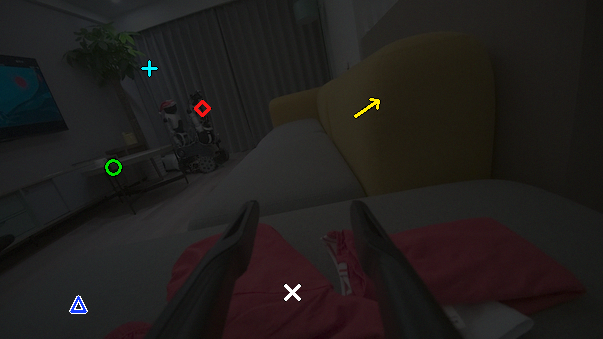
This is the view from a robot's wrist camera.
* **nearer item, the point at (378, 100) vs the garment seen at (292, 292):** garment seen at (292, 292)
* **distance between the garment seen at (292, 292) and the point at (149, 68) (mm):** 4382
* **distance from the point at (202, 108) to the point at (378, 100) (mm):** 2850
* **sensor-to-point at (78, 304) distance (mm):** 358
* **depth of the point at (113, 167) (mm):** 1903
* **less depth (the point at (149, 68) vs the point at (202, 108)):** point at (202, 108)
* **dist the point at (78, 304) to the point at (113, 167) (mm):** 2000
